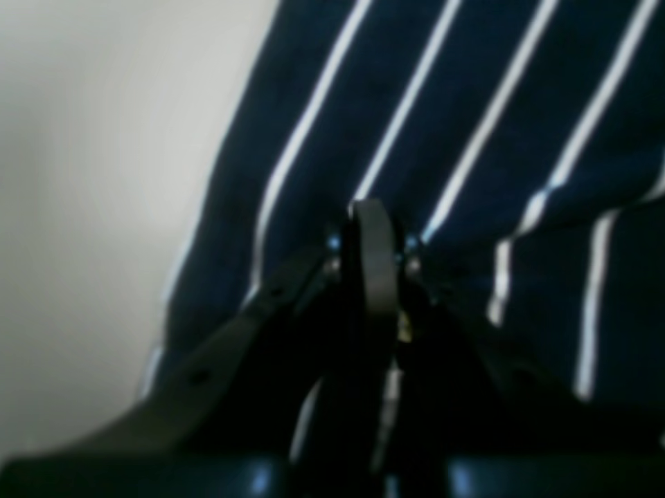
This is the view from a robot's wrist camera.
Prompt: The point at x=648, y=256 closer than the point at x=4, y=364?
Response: yep

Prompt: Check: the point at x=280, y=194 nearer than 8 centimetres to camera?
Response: nope

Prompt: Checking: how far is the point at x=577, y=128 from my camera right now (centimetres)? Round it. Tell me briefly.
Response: Roughly 13 centimetres from the viewpoint.

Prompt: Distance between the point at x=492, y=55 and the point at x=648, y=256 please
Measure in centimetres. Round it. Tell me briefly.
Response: 9 centimetres or so.

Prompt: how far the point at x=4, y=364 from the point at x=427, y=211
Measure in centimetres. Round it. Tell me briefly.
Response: Best guess: 17 centimetres.

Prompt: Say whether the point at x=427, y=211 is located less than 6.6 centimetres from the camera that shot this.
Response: nope

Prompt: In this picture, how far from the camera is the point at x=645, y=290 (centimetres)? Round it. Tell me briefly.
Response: Depth: 12 centimetres.

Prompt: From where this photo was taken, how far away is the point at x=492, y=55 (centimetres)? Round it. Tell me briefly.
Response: It's about 13 centimetres away.

